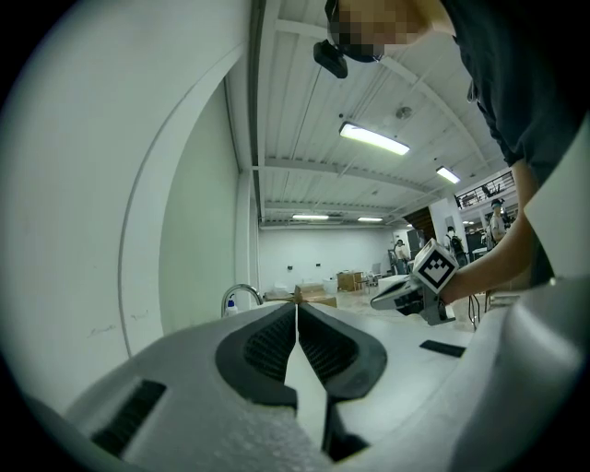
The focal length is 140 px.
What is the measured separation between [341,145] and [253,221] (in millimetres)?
2499

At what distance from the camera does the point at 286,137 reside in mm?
2001

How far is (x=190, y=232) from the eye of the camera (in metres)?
0.625

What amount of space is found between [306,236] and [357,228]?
2281 millimetres

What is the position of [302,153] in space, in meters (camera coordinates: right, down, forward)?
(0.159, -1.513, 2.390)

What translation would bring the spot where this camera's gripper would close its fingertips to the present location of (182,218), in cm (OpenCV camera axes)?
(-53.1, -12.3, 43.2)

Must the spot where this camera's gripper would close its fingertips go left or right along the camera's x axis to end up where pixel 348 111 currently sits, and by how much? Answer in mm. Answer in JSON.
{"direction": "right", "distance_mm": 757}

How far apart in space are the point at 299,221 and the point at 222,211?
428.8 centimetres

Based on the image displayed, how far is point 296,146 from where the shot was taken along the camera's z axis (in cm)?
220.2

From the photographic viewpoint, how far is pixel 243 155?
184.8 cm

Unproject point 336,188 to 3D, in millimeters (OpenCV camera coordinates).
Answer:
(1172, -1280, 3713)

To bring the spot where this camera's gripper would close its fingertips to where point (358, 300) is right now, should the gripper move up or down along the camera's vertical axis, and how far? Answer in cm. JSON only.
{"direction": "down", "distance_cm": 204.3}

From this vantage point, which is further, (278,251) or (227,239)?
(278,251)

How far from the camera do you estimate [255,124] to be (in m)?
1.624

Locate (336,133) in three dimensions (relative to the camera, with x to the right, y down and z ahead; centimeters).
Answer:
(69.2, -164.0, 191.4)

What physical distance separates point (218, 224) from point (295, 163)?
2.032 meters

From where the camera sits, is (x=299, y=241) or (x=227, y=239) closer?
(x=227, y=239)

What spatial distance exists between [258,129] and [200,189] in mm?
1359

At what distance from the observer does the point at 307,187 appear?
364.2cm

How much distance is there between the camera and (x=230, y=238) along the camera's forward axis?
160.7 centimetres

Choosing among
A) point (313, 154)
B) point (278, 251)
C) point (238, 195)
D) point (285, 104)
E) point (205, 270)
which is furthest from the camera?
point (278, 251)

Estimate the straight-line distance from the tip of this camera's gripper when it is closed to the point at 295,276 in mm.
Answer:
5451

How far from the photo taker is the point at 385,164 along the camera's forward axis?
2639 mm

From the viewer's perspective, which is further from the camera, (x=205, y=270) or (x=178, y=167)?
(x=205, y=270)

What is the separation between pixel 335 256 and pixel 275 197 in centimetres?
334.0

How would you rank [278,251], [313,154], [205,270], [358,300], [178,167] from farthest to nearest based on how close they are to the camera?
1. [278,251]
2. [358,300]
3. [313,154]
4. [205,270]
5. [178,167]

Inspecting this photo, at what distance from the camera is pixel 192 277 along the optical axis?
1.987 feet
